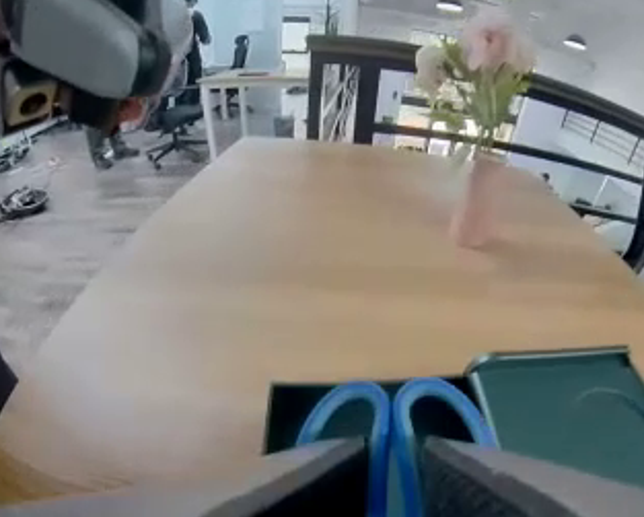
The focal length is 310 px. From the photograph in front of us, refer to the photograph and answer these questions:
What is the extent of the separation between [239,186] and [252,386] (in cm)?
40.3

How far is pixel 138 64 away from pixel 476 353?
12.17 inches

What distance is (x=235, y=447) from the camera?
0.644ft

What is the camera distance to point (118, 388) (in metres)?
0.23

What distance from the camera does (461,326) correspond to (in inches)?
11.31

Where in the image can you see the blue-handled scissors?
[394, 468]

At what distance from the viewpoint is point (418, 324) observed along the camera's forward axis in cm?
29.2

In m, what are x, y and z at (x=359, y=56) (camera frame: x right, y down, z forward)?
(0.080, -0.557, 0.787)

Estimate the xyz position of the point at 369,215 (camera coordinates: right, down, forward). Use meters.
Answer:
(0.072, -0.068, 0.479)

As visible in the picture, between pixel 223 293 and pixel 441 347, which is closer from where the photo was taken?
pixel 441 347

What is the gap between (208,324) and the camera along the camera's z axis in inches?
11.56

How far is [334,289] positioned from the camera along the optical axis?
33.6 centimetres

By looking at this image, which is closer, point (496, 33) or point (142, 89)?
point (142, 89)

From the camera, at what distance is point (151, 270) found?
0.36 metres

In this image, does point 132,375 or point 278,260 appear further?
point 278,260

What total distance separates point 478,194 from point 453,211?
0.453 feet

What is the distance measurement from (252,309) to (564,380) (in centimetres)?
27.6

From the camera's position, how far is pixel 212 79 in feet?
7.21
